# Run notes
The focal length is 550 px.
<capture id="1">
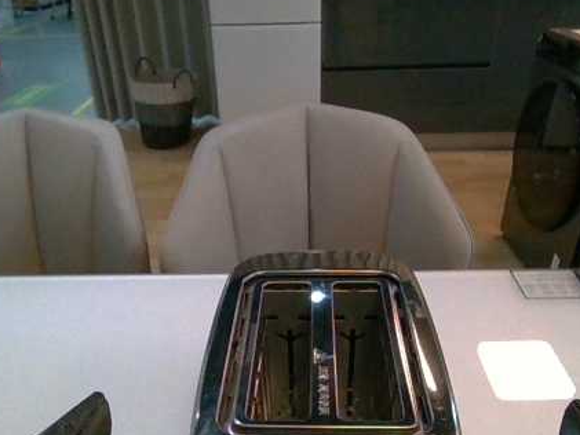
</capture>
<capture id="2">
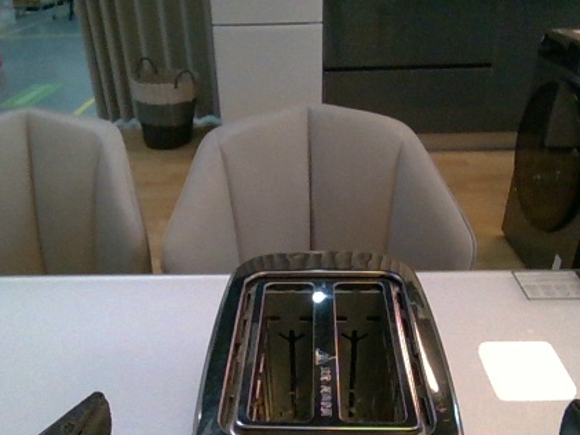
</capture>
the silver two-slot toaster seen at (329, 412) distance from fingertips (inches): 8
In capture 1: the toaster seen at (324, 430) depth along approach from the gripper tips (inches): 6
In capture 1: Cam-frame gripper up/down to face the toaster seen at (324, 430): down
